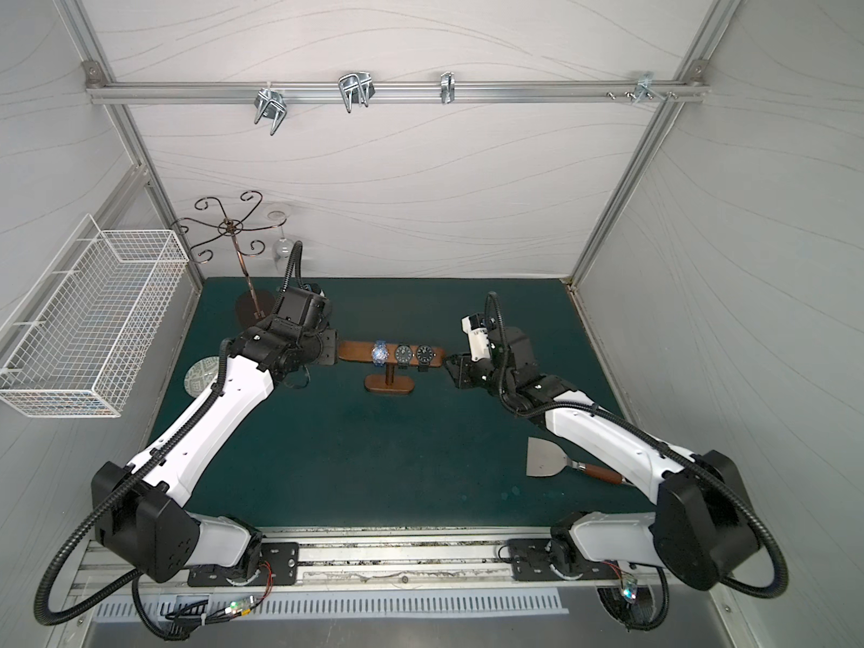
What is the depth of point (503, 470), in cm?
86.3
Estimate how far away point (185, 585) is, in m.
0.73
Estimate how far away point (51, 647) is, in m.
0.68
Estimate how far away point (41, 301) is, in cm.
64.8
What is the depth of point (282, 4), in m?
0.72
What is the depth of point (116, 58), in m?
0.79
